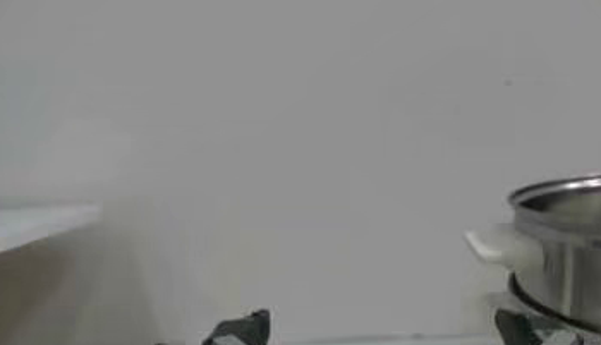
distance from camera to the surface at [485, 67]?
68.4cm, roughly.
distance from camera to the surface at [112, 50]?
75.8cm, roughly.
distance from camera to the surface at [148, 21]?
74.6cm, roughly.
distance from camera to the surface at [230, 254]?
76.6cm, roughly.
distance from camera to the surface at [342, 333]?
75.5cm, roughly.
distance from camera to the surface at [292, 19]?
71.6cm, roughly.
